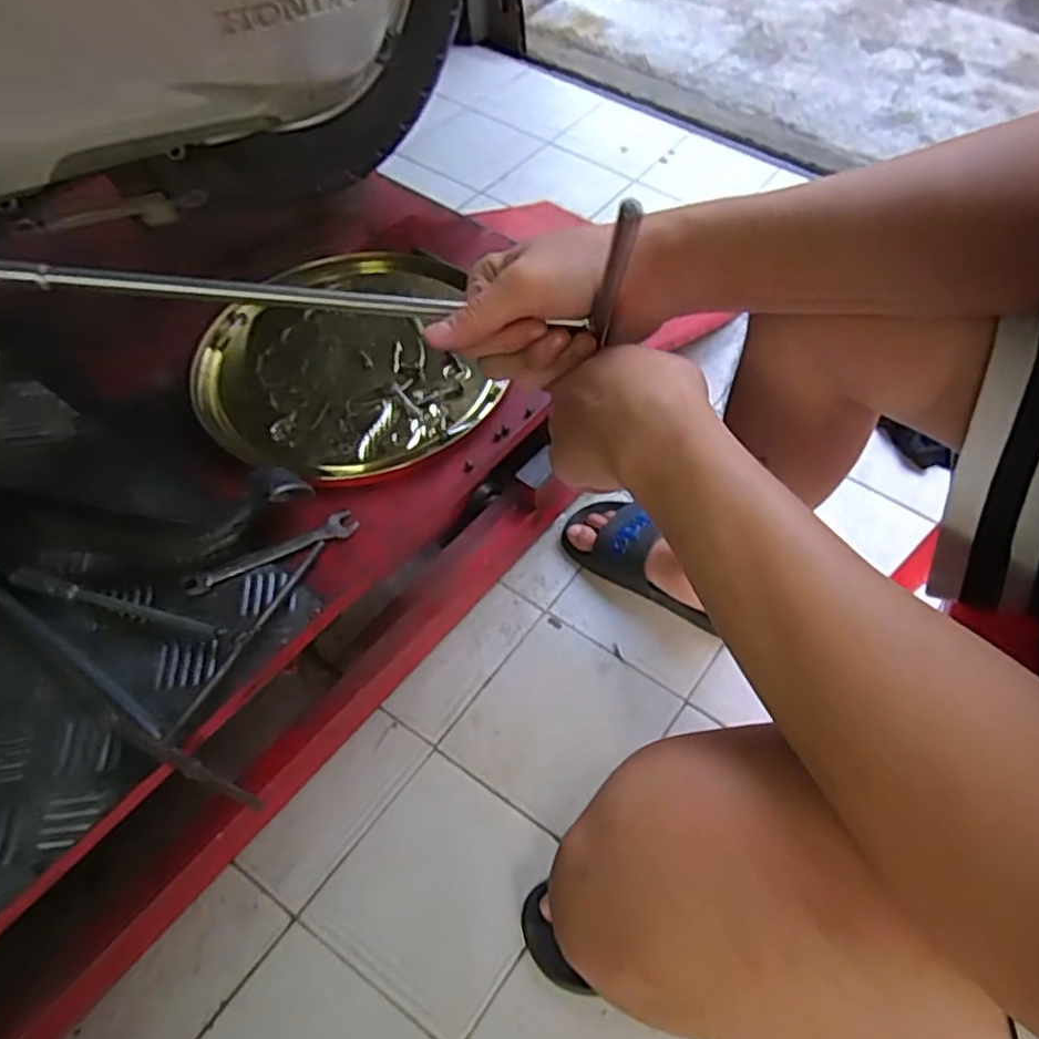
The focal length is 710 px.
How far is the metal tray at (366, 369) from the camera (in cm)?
61.1
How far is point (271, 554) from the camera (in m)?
0.52
